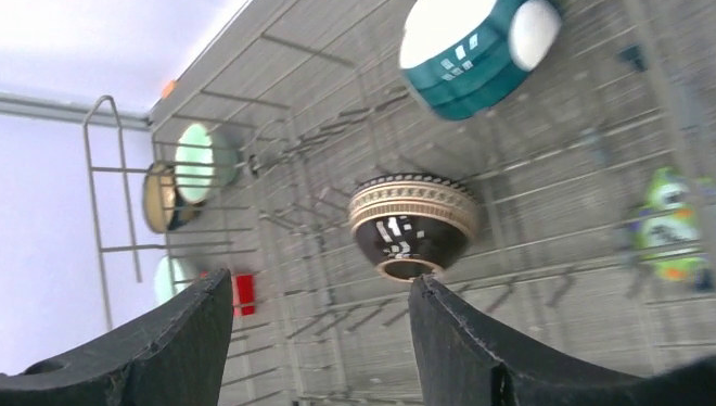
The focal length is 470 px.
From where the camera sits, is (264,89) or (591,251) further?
(264,89)

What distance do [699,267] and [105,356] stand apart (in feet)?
1.208

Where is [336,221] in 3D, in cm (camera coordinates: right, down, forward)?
(-2.6, 2.3, 56.9)

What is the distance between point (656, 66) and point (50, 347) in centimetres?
90.0

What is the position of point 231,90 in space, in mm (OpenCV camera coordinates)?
(-197, -174, 727)

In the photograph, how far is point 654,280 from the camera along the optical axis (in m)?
0.348

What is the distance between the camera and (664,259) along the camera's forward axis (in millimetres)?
330

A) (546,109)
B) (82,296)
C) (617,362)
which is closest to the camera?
(617,362)

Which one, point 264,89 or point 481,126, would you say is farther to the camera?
point 264,89

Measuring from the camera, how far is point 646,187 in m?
0.353

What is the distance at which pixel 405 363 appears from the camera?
0.496 m

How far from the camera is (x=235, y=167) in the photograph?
0.704 metres

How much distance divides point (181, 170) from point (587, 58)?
22.51 inches

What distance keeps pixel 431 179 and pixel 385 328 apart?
0.219 meters

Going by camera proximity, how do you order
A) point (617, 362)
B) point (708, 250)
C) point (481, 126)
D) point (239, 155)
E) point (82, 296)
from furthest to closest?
point (82, 296), point (239, 155), point (481, 126), point (617, 362), point (708, 250)

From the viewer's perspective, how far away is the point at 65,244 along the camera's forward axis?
2.672 ft

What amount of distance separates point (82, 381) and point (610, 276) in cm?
38.6

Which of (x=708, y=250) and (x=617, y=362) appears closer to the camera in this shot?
(x=708, y=250)

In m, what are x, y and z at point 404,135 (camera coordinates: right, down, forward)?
(0.048, -0.071, 0.502)

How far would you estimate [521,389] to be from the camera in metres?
0.064

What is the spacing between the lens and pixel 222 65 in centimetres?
72.1

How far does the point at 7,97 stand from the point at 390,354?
0.800 metres

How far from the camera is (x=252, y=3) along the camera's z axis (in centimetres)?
69.5
